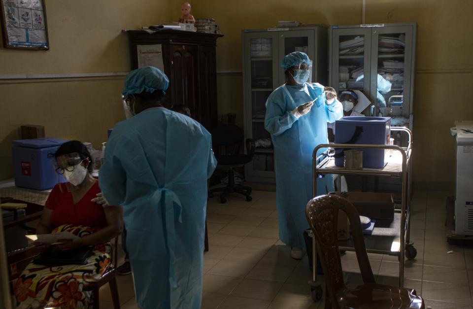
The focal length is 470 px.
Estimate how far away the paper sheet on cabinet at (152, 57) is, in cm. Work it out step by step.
Endpoints: (137, 57), (162, 57)
Real span: about 26.7 cm
Span in pixels = 162 - 137 = 25 px
Distance from the camera = focal length * real span / span in pixels = 470 * 26.7 / 25 = 502.0 cm
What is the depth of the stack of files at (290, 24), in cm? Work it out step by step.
Endpoints: (277, 23), (299, 23)
Real span: about 24.7 cm
Span in pixels = 299 - 277 = 22 px
Distance from the camera = focal length * real span / span in pixels = 470 * 24.7 / 22 = 527.7 cm
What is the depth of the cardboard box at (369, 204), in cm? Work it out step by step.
Endpoints: (346, 198), (393, 200)
Real span: about 30.5 cm
Span in pixels = sqrt((393 - 346)^2 + (200 - 198)^2) = 47 px
Distance from the camera = focal length * real span / span in pixels = 470 * 30.5 / 47 = 305.0 cm
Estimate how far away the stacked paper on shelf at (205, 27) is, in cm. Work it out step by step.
Endpoints: (194, 25), (218, 27)
Real span: about 28.1 cm
Span in pixels = sqrt((218 - 194)^2 + (27 - 25)^2) = 24 px
Distance from the camera = focal length * real span / span in pixels = 470 * 28.1 / 24 = 550.3 cm
